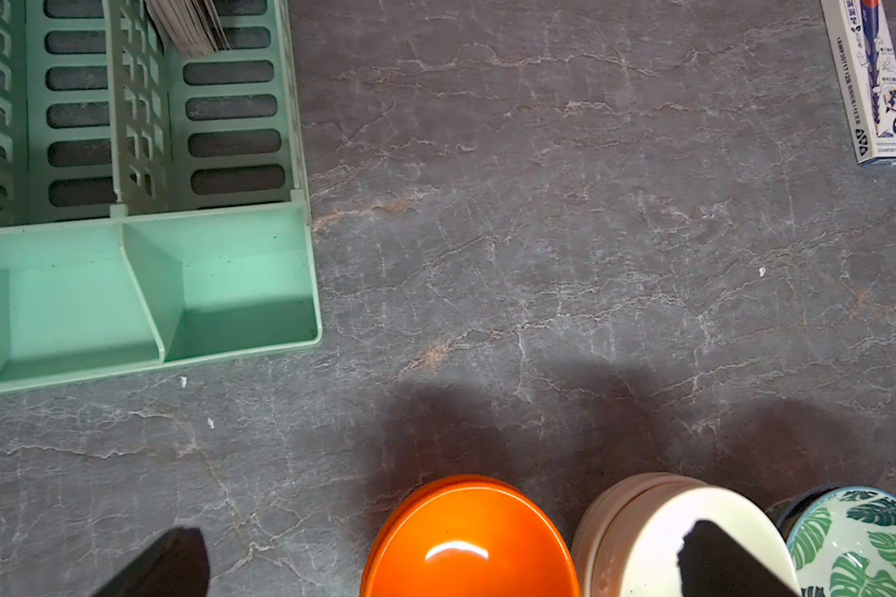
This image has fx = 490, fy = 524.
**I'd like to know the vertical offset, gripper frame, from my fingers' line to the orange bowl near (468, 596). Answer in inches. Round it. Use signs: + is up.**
-8

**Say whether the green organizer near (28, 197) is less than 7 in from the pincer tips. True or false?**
False

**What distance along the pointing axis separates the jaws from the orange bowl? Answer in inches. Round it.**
4

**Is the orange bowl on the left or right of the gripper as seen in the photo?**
right

